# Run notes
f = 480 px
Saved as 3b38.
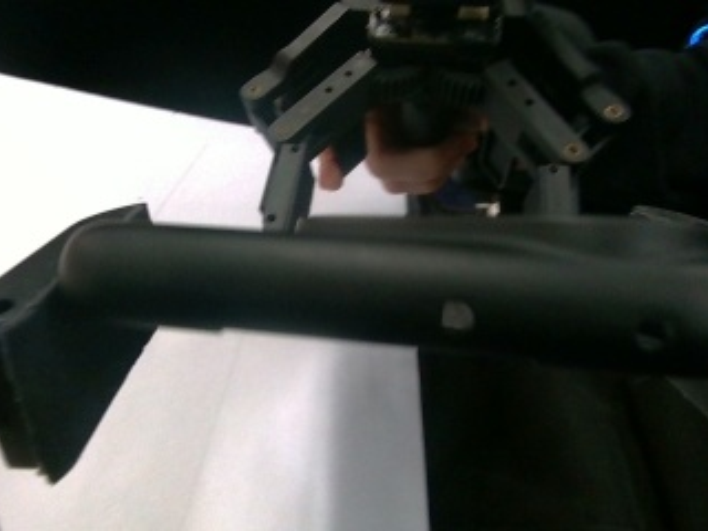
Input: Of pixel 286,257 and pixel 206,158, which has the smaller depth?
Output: Pixel 286,257 is closest.
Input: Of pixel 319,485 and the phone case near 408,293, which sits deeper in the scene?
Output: pixel 319,485
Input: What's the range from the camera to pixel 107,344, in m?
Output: The camera is 0.078 m from pixel 107,344.
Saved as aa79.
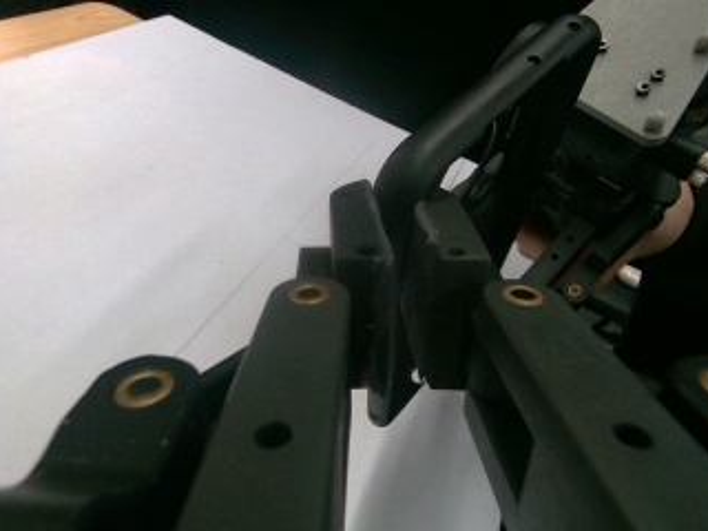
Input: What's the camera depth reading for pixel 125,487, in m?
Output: It's about 0.049 m away.
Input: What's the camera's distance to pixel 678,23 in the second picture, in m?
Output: About 0.169 m from the camera.
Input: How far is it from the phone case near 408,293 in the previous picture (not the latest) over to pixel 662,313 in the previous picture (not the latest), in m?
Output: About 0.029 m, straight-line.
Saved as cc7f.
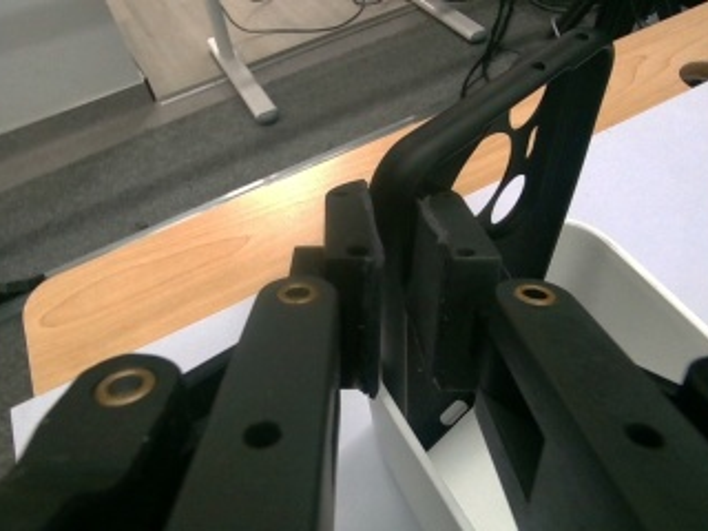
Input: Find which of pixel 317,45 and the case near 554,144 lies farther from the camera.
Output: pixel 317,45
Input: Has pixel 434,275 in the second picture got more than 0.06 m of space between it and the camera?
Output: yep
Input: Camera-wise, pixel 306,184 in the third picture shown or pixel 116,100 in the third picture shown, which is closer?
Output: Pixel 306,184 in the third picture shown, by the look of it.
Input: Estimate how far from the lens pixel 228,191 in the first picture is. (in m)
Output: 0.412 m from the camera.
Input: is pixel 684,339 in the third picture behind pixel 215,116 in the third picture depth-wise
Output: nope
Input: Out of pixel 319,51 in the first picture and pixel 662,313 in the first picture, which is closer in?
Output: Pixel 662,313 in the first picture is closest.
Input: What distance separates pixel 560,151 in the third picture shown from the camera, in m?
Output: I'd say 0.136 m.
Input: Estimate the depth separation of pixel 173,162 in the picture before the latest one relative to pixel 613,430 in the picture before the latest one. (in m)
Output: By about 0.333 m.
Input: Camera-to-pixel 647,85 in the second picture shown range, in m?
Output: Maybe 0.169 m.
